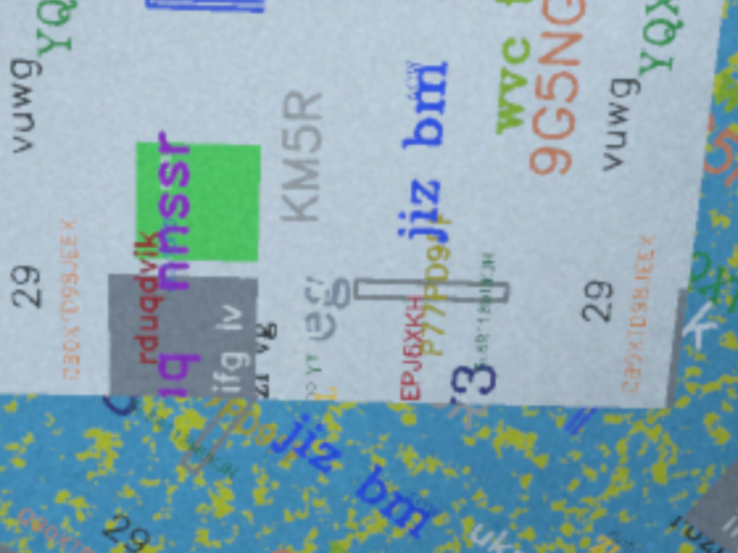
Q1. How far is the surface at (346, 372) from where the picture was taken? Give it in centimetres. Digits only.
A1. 39.5

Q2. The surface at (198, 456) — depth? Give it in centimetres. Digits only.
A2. 39.9

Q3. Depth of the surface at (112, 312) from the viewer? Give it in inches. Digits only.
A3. 15.2

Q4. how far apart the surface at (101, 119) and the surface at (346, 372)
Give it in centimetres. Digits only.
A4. 9.1

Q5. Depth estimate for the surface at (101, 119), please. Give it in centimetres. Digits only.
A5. 37.5

